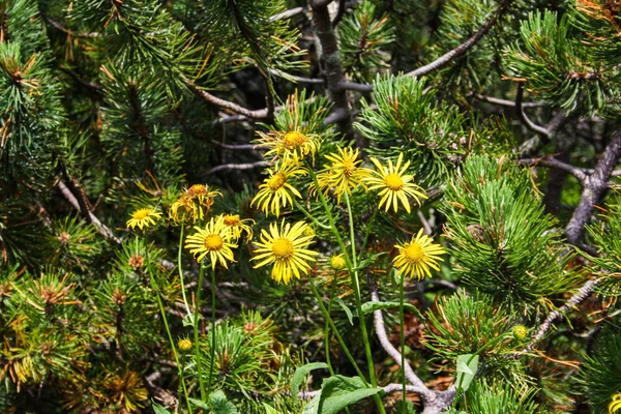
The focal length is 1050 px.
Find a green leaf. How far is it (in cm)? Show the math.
Location: (387, 305)
Edge pixels: (362, 305), (419, 311)
Size in pixels = √((419 − 362)² + (311 − 305)²) = 57 px
Physical size ≈ 4.6 cm
Depth = focal length × physical size / size in pixels = 1050 × 4.6 / 57 = 84.7 cm
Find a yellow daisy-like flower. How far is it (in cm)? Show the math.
Location: (285, 250)
Edge pixels: (284, 220), (285, 284)
Size in pixels = √((285 − 284)² + (284 − 220)²) = 64 px
Physical size ≈ 5.1 cm
Depth = focal length × physical size / size in pixels = 1050 × 5.1 / 64 = 83.7 cm
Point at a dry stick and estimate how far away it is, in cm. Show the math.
Location: (561, 312)
Edge pixels: (520, 353), (597, 278)
Size in pixels = √((597 − 520)² + (353 − 278)²) = 107 px
Physical size ≈ 10.1 cm
Depth = focal length × physical size / size in pixels = 1050 × 10.1 / 107 = 99.1 cm
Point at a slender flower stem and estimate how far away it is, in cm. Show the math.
Location: (197, 333)
Edge pixels: (201, 263), (203, 401)
Size in pixels = √((203 − 201)² + (401 − 263)²) = 138 px
Physical size ≈ 11.4 cm
Depth = focal length × physical size / size in pixels = 1050 × 11.4 / 138 = 86.7 cm
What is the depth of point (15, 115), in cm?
113.9
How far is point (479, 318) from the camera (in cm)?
93.3
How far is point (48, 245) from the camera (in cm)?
123.4
